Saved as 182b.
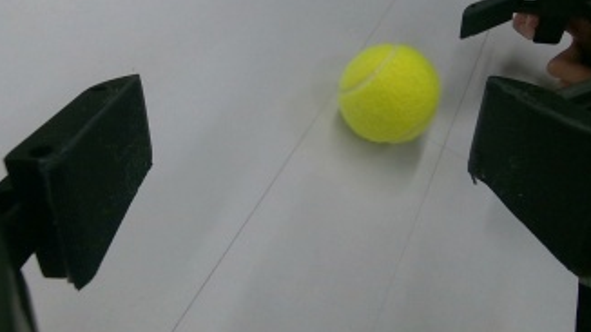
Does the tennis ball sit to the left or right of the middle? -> Right.
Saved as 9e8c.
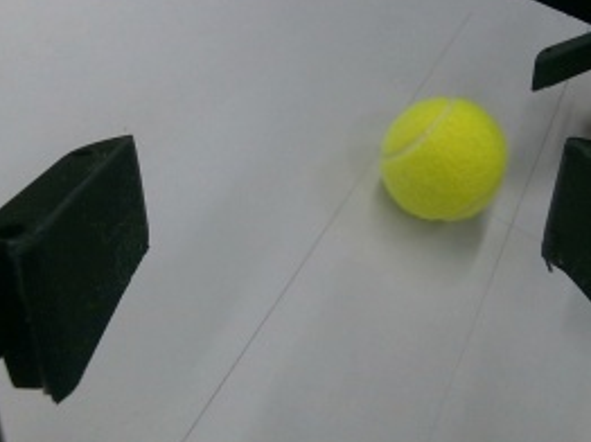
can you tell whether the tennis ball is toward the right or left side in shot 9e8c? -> Right.
